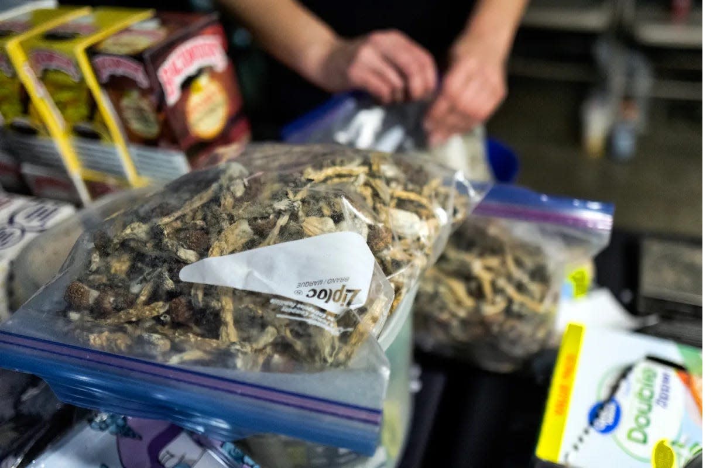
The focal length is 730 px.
Please tell me the depth of the zipper seal on bag at pixel column 544, row 209 as seen from the camera.
=> 603 mm, roughly.
If I'm looking through this camera, how far away is the ziploc bag at pixel column 388, row 133?
=> Its depth is about 770 mm.
What is the depth value of pixel column 97, row 66?
=> Close to 597 mm.
Which object has the greater depth, pixel column 110, row 310 or pixel column 460, row 205?
=> Pixel column 460, row 205 is further.
From this vantage point, how far off is pixel column 264, row 203?
=> Around 492 mm.
What's the as-the-crow-flies distance from the zipper seal on bag at pixel column 544, row 209 to the ziploc bag at pixel column 388, row 133?
=> I'd say 224 mm.
